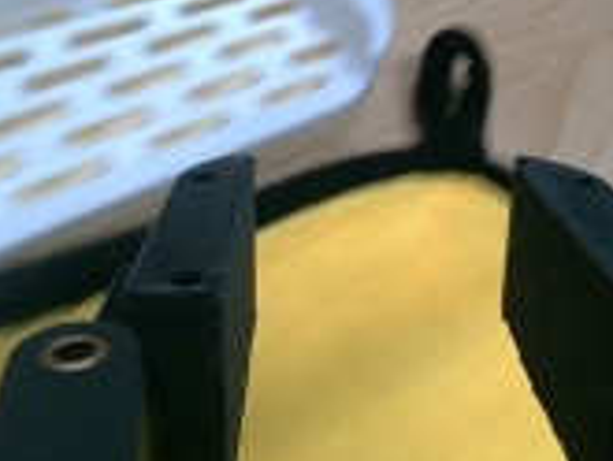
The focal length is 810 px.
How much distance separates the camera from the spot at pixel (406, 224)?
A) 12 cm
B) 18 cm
B) 18 cm
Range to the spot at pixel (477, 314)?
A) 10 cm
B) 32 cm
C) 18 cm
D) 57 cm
C) 18 cm
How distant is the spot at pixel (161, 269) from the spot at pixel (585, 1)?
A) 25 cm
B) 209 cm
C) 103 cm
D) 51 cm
A) 25 cm
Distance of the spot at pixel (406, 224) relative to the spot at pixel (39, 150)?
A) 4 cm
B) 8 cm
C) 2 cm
B) 8 cm
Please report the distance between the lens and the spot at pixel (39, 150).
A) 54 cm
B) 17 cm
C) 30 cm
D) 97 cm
B) 17 cm
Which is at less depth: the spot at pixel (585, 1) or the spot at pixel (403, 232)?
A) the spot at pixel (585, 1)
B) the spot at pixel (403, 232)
B) the spot at pixel (403, 232)
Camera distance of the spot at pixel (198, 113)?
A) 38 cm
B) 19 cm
B) 19 cm
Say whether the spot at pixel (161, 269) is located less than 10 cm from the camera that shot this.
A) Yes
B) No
A) Yes
